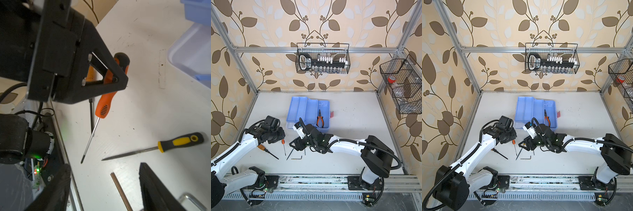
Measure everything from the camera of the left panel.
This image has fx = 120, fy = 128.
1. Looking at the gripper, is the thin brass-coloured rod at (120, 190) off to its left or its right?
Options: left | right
right
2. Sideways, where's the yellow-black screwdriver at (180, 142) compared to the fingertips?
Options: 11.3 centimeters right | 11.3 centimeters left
11.3 centimeters right
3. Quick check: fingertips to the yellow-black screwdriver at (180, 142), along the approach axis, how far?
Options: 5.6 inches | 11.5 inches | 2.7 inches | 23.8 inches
2.7 inches
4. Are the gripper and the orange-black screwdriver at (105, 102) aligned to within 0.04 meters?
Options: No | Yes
Yes
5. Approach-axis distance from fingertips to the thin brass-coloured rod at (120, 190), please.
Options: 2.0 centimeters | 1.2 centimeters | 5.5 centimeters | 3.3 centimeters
5.5 centimeters
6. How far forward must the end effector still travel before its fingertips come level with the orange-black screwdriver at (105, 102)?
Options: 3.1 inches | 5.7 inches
3.1 inches
